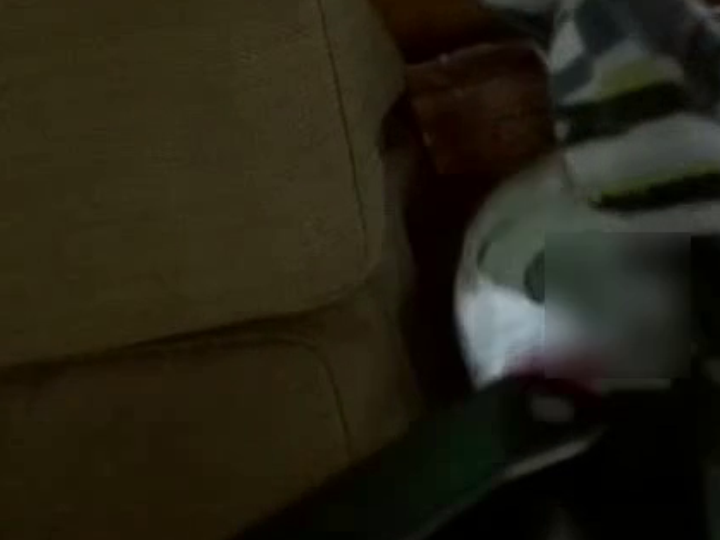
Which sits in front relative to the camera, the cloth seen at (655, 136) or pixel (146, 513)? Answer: The cloth seen at (655, 136)
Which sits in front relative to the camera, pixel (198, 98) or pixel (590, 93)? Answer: Pixel (590, 93)
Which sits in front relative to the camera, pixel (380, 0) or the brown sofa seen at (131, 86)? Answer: The brown sofa seen at (131, 86)
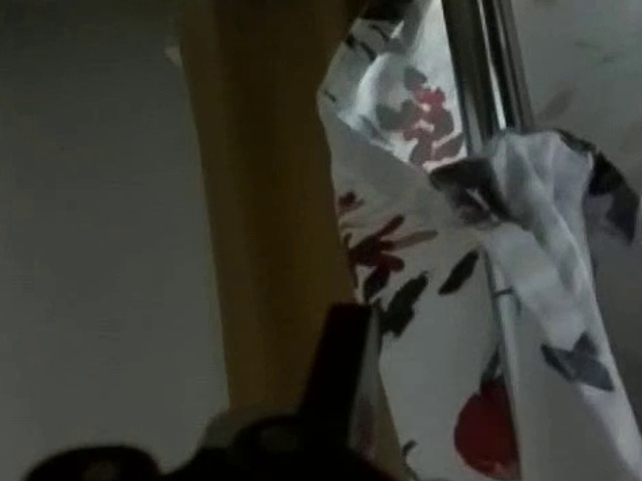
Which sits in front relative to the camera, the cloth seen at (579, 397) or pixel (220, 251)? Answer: The cloth seen at (579, 397)
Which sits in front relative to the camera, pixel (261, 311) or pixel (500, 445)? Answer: Pixel (500, 445)
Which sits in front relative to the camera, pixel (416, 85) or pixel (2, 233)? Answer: Pixel (416, 85)
